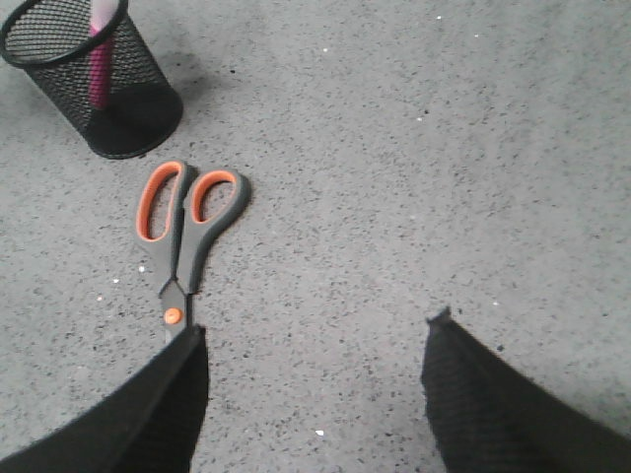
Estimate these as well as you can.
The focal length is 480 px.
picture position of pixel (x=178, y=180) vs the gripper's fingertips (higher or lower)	higher
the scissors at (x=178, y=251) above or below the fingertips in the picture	above
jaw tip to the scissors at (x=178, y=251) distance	219 mm
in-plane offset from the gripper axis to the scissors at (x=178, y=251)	89 mm to the left, 55 mm down
